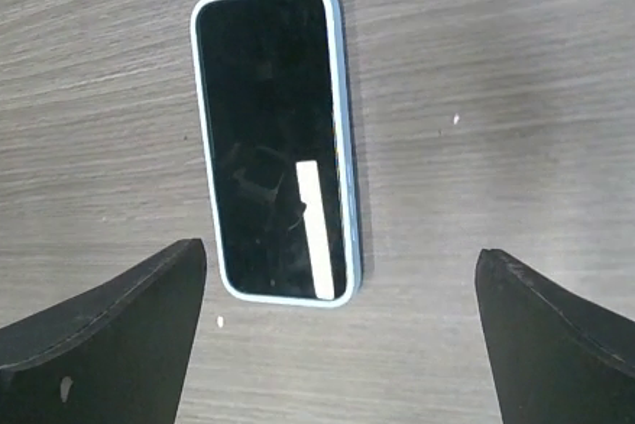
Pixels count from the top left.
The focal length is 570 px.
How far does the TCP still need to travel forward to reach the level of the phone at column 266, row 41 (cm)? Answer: 13.8 centimetres along the approach axis.
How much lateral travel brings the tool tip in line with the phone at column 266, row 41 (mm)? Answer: It comes to 35 millimetres to the left.
